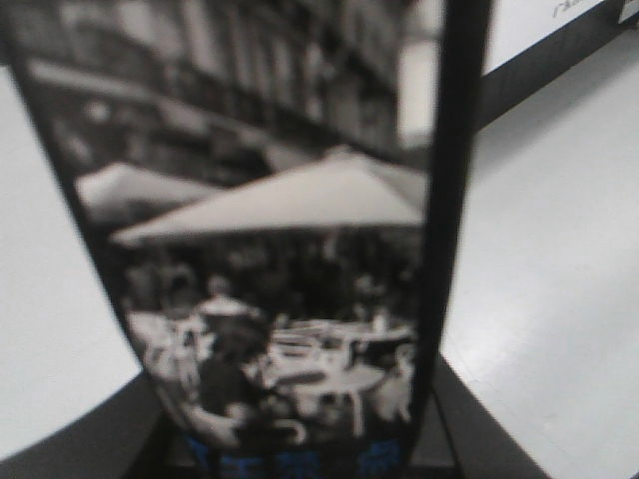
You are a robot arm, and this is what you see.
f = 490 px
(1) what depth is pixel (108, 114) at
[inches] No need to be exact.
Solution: approx. 2 in
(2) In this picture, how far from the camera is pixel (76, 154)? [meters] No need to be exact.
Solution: approx. 0.05 m
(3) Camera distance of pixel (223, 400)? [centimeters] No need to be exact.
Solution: approx. 6 cm
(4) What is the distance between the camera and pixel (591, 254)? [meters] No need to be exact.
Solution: approx. 1.28 m
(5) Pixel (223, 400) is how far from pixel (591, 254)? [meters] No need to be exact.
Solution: approx. 1.43 m
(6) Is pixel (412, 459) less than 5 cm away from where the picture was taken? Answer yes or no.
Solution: no
